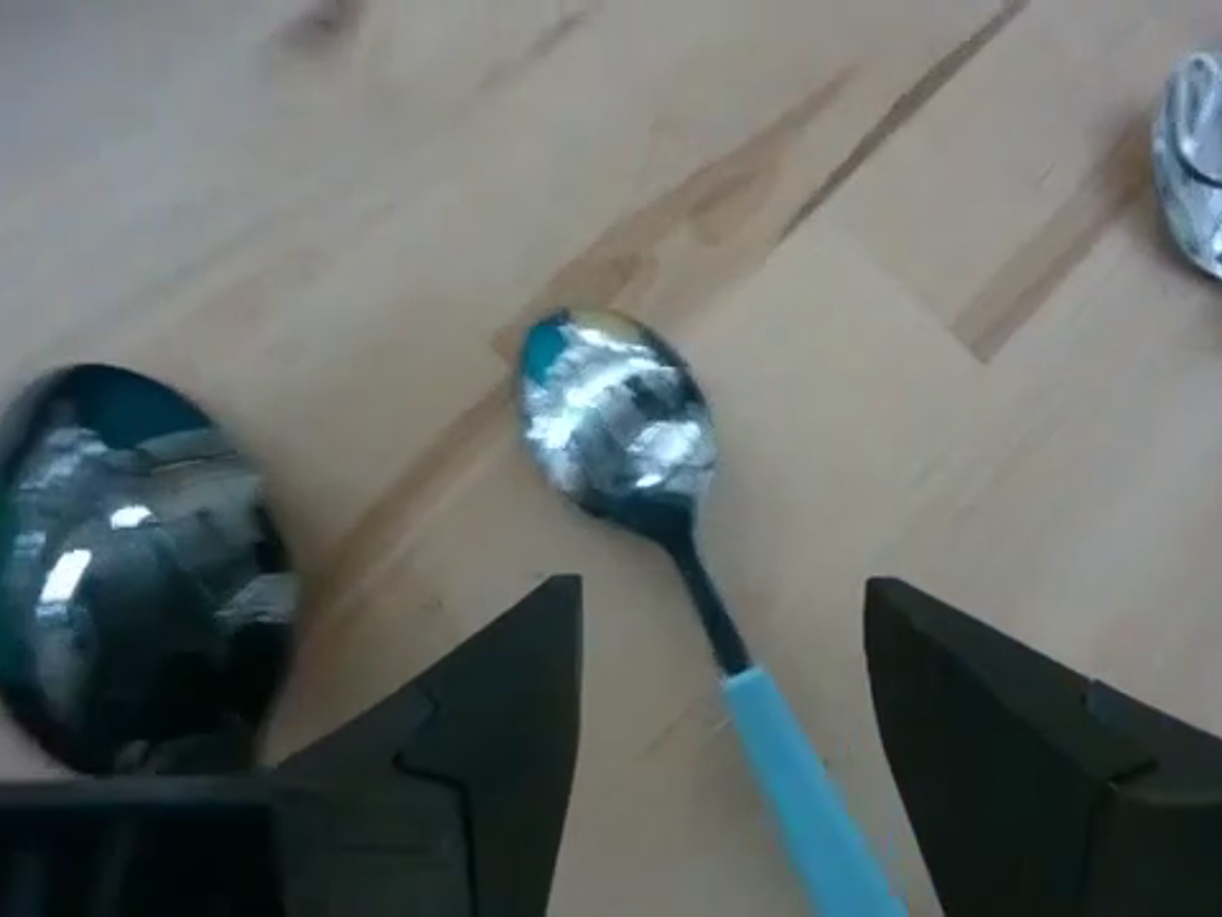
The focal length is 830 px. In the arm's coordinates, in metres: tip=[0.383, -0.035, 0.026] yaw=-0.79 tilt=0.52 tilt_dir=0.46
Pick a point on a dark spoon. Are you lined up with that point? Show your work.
Dark spoon: at (131, 561)
Where the gripper would land: (686, 604)
Error right in the picture ≈ -0.082 m
Error up in the picture ≈ 0.007 m
Picture right, in the arm's axes = (cos(yaw), sin(yaw)) = (cos(-0.79), sin(-0.79)) = (0.704, -0.710)
Picture up, in the arm's axes = (-sin(yaw), cos(yaw)) = (0.710, 0.704)
Move = error right × picture right + error up × picture up = -0.082 × (0.704, -0.710) + 0.007 × (0.710, 0.704) = (-0.053, 0.063) m
Target = tip + move = (0.383, -0.035) + (-0.053, 0.063) = (0.330, 0.028) m
Distance to move = √((-0.053)² + 0.063²) = 0.082 m
Lined up (within 0.02 m)? 0.082 ≥ 0.02, so no
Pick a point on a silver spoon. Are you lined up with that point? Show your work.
Silver spoon: at (625, 444)
Where the gripper would land: (686, 604)
Error right in the picture ≈ -0.011 m
Error up in the picture ≈ 0.026 m
Picture right, in the arm's axes = (cos(yaw), sin(yaw)) = (cos(-0.79), sin(-0.79)) = (0.704, -0.710)
Picture up, in the arm's axes = (-sin(yaw), cos(yaw)) = (0.710, 0.704)
Move = error right × picture right + error up × picture up = -0.011 × (0.704, -0.710) + 0.026 × (0.710, 0.704) = (0.011, 0.026) m
Target = tip + move = (0.383, -0.035) + (0.011, 0.026) = (0.394, -0.009) m
Distance to move = √(0.011² + 0.026²) = 0.028 m
Lined up (within 0.02 m)? 0.028 ≥ 0.02, so no
